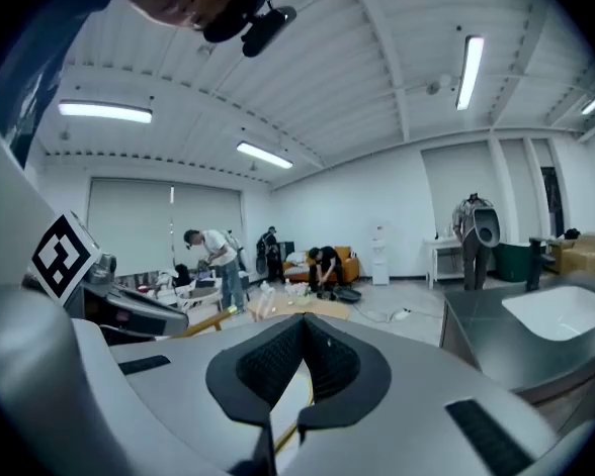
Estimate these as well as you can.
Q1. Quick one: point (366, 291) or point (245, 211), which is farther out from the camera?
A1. Of point (245, 211) and point (366, 291), the one farther from the camera is point (245, 211).

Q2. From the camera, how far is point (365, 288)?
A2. Along the camera's viewing axis, point (365, 288) is 2.52 meters out.

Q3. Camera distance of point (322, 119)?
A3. The range from the camera to point (322, 119) is 2.04 meters.

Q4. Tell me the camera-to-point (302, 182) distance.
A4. The distance from the camera to point (302, 182) is 3.94 meters.

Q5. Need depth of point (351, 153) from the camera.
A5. Measured from the camera, point (351, 153) is 2.91 meters away.

